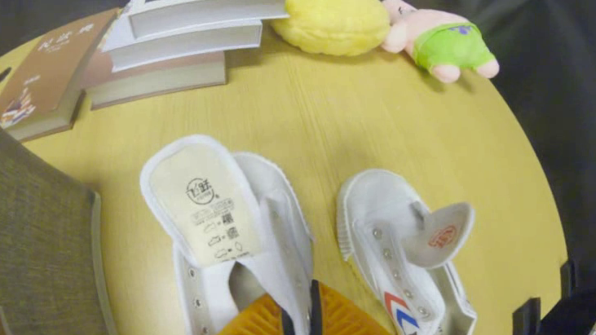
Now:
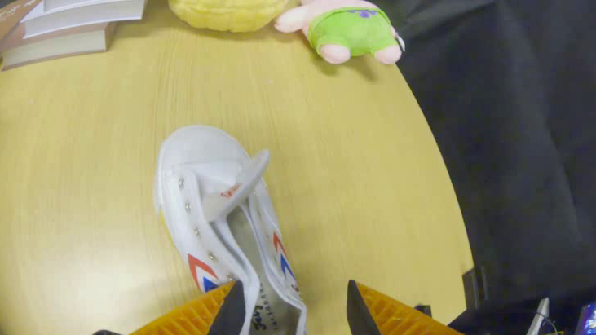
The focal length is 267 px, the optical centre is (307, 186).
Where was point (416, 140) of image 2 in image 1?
[519, 149]
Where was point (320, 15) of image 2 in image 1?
[424, 33]
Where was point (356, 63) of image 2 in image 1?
[456, 76]
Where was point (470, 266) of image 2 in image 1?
[565, 258]
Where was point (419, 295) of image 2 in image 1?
[530, 289]
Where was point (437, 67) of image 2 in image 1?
[507, 63]
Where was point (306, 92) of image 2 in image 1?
[431, 115]
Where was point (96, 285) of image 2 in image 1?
hidden
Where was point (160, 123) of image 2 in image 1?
[318, 161]
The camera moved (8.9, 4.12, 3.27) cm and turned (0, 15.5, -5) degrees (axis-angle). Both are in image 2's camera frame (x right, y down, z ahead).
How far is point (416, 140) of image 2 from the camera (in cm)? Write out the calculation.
Same point in image 1: (519, 149)
Lens distortion: too large to triangulate
Depth by eye ≈ 41.0 cm
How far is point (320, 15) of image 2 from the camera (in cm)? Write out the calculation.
Same point in image 1: (424, 33)
Lens distortion: too large to triangulate
Depth by eye ≈ 32.3 cm
